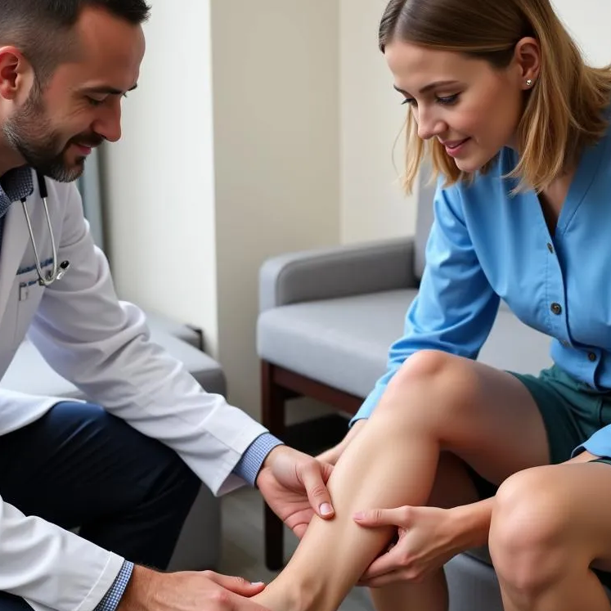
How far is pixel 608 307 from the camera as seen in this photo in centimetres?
137

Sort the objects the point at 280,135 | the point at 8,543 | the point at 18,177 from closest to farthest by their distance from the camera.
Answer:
the point at 8,543 → the point at 18,177 → the point at 280,135

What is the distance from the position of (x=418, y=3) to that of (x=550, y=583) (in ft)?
2.45

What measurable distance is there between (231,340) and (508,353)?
1022 millimetres

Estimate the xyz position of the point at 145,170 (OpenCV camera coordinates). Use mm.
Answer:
(-468, -394, 2902)

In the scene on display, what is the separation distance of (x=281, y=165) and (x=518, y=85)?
1489 mm

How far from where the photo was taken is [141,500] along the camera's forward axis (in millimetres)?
1552

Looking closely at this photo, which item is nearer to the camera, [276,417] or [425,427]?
[425,427]

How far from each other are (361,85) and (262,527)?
4.13ft

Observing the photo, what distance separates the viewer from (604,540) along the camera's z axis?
1186mm

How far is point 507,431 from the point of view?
1.41 metres

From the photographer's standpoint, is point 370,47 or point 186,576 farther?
point 370,47

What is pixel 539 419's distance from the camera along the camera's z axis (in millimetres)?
1454

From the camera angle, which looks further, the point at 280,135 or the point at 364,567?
the point at 280,135

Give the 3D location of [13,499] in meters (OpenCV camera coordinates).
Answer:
(-0.45, 0.30, 1.51)

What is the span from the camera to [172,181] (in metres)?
2.80

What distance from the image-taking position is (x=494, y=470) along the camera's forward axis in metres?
1.45

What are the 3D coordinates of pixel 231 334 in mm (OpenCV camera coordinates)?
(-203, 79, 2747)

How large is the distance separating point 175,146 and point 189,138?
8cm

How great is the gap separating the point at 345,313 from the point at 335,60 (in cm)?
95

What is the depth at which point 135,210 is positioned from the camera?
2984 millimetres

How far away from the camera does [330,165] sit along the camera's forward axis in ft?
9.62

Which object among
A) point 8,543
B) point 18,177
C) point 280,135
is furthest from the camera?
point 280,135
